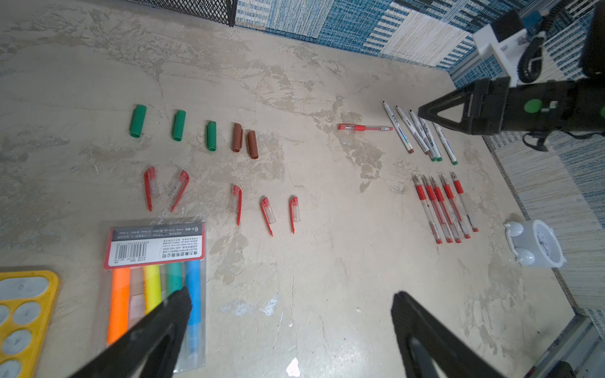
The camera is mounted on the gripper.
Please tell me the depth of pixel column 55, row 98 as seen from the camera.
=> about 257 mm
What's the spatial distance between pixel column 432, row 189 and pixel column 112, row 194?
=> about 552 mm
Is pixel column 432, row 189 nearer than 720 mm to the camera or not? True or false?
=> true
